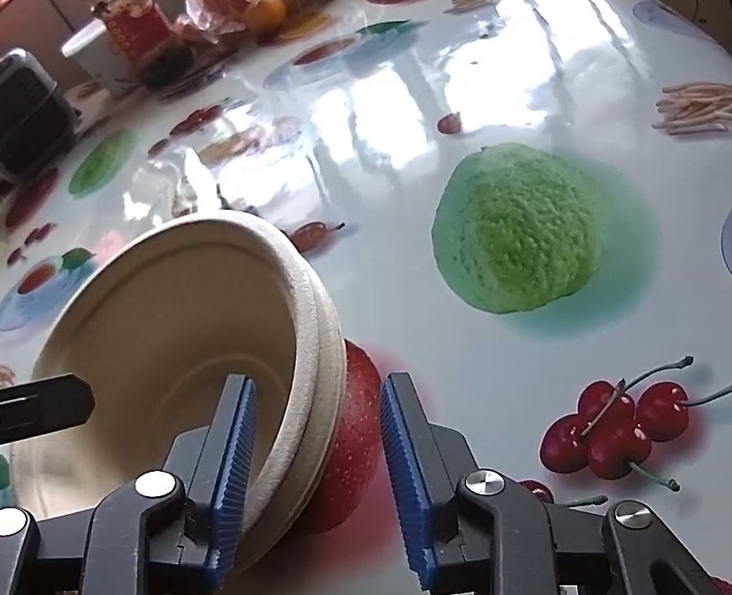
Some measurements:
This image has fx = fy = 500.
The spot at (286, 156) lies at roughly 29cm from the camera.
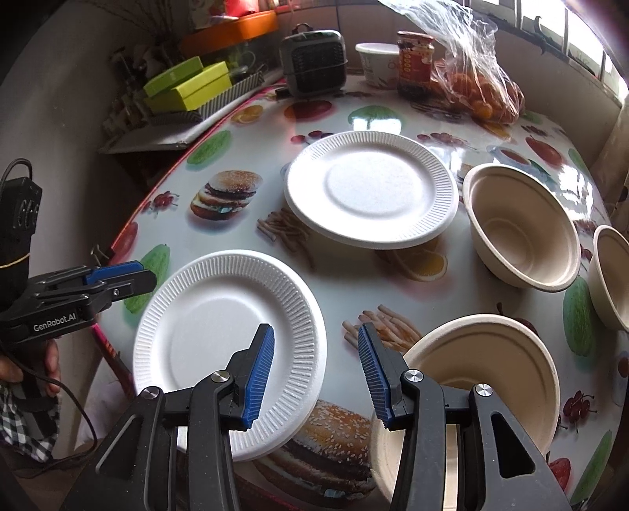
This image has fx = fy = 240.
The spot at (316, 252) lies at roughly 21cm from the camera.
